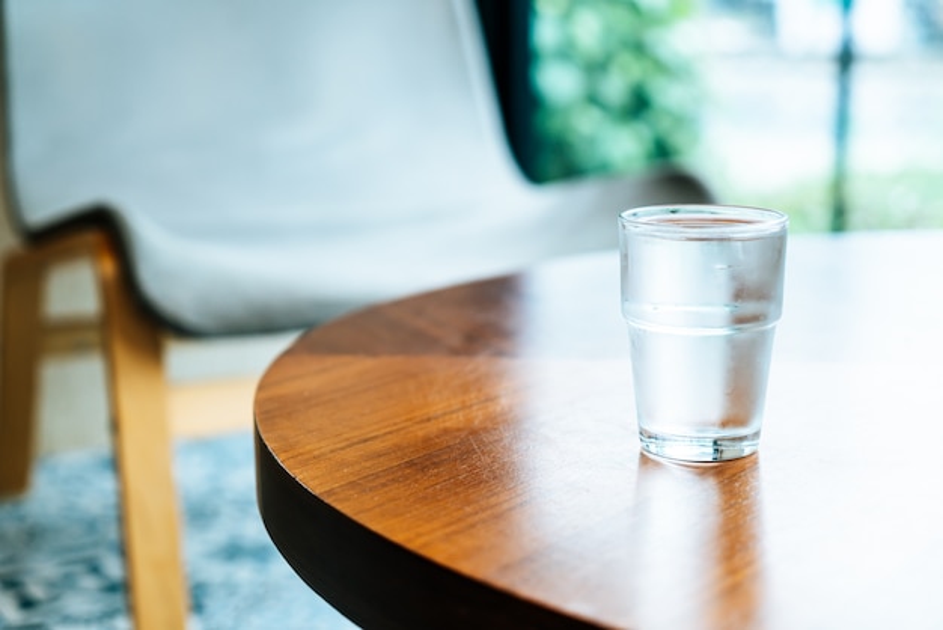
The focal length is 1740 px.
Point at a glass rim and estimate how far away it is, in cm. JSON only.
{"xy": [704, 229], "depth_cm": 80.5}
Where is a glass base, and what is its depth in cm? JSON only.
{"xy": [699, 446], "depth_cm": 82.1}
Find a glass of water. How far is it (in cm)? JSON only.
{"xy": [701, 323], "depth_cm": 81.0}
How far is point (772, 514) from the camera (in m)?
0.757
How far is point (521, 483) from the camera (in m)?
0.803
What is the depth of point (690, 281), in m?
0.808
